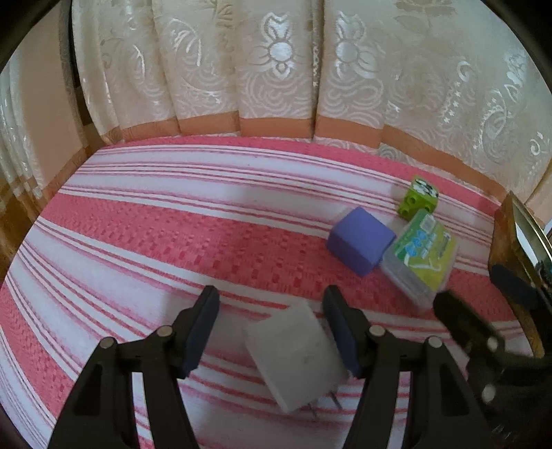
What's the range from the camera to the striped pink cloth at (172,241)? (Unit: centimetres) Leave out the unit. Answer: 15.3
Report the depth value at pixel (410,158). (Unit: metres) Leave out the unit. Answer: 0.247
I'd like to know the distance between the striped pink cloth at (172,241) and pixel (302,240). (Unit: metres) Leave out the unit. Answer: 0.101
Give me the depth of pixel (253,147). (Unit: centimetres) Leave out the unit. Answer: 24.4
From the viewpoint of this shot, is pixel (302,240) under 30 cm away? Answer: yes
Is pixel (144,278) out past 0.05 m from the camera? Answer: yes
